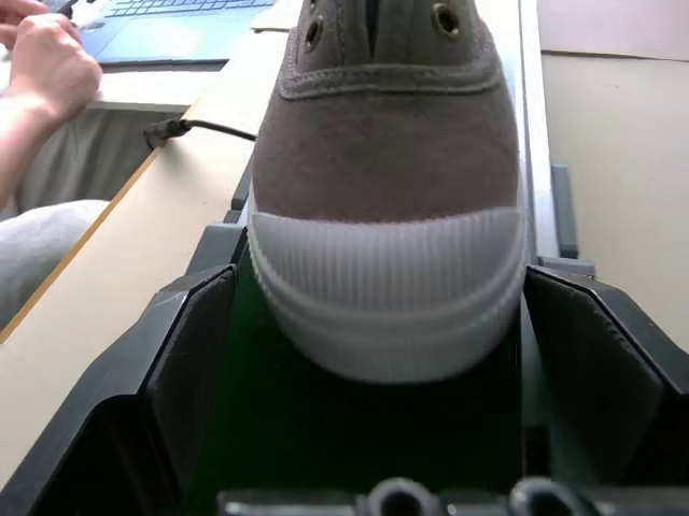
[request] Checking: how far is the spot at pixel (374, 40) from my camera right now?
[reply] Seen from the camera, the spot at pixel (374, 40) lies at a depth of 0.072 m.
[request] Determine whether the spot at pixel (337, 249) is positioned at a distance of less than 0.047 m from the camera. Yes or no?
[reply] no
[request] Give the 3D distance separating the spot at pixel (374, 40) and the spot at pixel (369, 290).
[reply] The vector from the spot at pixel (374, 40) to the spot at pixel (369, 290) has a length of 0.044 m.
